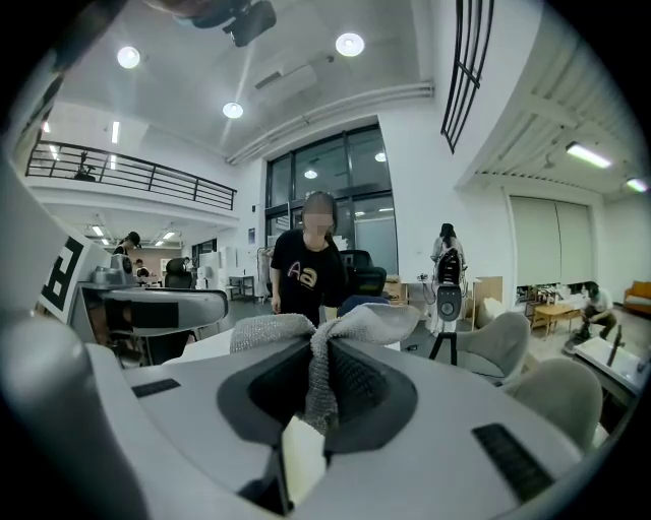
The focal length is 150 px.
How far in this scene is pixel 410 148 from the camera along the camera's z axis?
7.880 ft

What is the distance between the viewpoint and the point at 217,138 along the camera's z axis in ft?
9.360

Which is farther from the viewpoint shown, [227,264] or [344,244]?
[227,264]

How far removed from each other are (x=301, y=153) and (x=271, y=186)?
1323 mm

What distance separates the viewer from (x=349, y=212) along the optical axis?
3321 mm

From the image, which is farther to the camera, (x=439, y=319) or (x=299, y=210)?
(x=299, y=210)

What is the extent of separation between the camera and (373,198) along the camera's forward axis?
3.092 meters

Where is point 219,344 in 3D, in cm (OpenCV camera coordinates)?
(-39.7, 31.3, 48.4)

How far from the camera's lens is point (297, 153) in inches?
152.37

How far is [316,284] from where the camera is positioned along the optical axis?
916 mm

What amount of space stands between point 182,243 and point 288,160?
4.108m

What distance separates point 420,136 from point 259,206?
427.7cm

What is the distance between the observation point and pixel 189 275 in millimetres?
1209

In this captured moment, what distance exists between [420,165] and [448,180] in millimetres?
597

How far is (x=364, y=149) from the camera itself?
306.1cm

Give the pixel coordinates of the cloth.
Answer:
[267,329]

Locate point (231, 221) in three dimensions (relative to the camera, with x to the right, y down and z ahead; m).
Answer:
(-2.725, -1.255, 4.122)

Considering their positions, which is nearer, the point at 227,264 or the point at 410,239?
the point at 410,239
